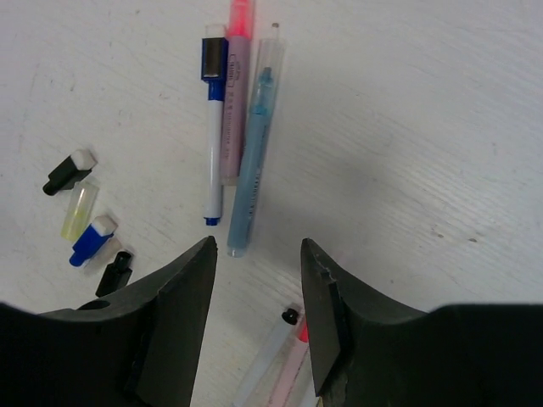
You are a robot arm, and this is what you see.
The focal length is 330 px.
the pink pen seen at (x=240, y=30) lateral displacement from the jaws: Left: 0.4 inches
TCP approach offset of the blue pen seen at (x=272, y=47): 3.8 inches
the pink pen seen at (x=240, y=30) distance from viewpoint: 7.0 inches
